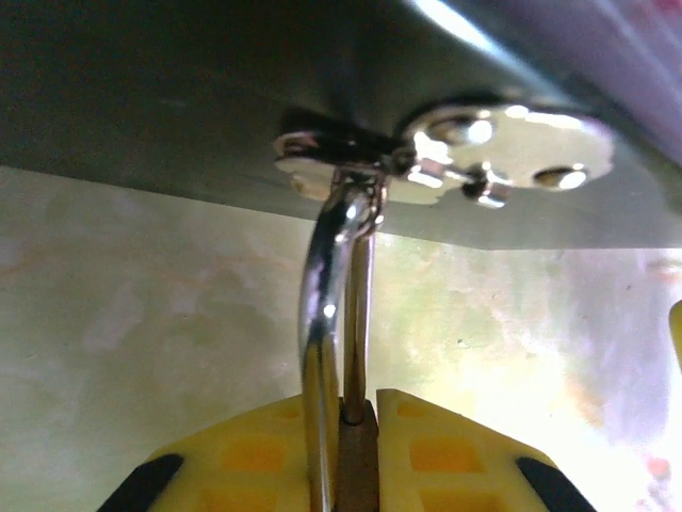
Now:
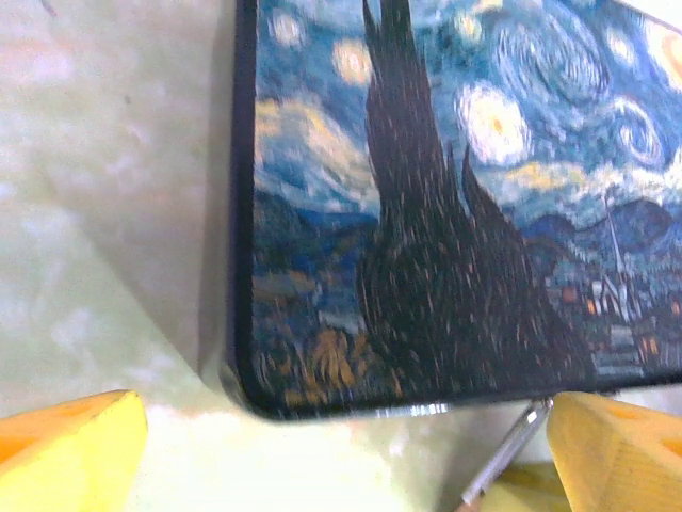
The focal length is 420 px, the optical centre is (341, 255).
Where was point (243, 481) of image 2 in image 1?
out of view
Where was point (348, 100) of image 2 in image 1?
out of view
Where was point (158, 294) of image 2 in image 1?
out of view
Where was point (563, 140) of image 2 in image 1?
out of view
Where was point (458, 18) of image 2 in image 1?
out of view
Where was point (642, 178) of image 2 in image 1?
out of view
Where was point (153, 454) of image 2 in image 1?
out of view
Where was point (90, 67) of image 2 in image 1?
out of view
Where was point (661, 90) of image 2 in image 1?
out of view
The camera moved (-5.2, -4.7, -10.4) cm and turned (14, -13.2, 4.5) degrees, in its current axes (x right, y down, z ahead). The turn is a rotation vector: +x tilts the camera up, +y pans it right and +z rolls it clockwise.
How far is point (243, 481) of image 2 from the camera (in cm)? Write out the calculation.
Same point in image 1: out of view, so can't triangulate
Depth by eye ≈ 16.2 cm
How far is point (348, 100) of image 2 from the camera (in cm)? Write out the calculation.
Same point in image 1: out of view, so can't triangulate
Depth by eye ≈ 12.1 cm
